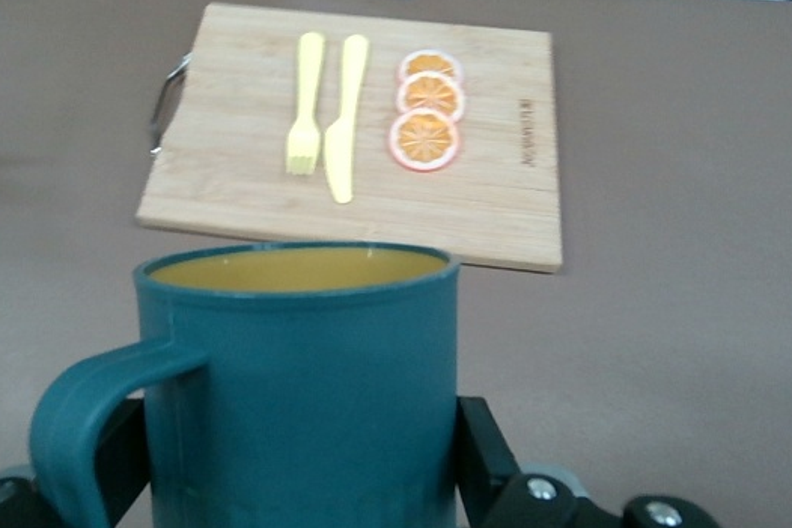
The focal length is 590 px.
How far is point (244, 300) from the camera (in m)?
0.105
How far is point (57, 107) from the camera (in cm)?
53.2
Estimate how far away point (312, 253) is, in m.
0.168
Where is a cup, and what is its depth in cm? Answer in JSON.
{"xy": [294, 363], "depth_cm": 10.6}
